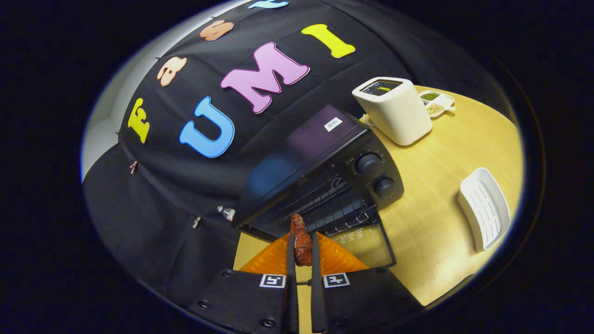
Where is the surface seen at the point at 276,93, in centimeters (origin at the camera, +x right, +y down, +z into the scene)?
(-11.7, -42.2, 61.0)

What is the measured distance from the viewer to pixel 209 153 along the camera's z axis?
72.8cm

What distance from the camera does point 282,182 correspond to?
0.24 meters

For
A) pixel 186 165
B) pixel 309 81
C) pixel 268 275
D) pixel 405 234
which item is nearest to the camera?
pixel 268 275

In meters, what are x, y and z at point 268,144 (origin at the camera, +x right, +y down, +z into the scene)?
(-0.169, -0.166, 0.753)

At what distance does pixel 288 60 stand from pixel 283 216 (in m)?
0.74

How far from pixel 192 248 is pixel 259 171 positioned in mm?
751

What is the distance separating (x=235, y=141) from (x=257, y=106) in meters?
0.23

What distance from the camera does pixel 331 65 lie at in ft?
1.74

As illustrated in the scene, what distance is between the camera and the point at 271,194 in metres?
0.24

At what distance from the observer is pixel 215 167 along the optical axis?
2.523 feet

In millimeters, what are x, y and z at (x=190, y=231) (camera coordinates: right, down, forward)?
(-659, 400, 662)

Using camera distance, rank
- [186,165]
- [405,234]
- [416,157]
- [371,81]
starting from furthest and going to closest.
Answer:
1. [186,165]
2. [371,81]
3. [416,157]
4. [405,234]

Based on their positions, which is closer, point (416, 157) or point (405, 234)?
point (405, 234)

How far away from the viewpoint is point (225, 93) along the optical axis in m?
0.57

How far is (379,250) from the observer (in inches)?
8.73

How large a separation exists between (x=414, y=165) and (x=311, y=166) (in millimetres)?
256

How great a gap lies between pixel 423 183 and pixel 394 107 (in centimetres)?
19.0

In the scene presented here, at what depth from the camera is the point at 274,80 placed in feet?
1.86

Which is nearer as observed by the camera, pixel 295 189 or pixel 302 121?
pixel 295 189

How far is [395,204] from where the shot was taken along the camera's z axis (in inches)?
10.43

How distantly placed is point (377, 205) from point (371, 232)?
7.0cm

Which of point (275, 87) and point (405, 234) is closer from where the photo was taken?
point (405, 234)
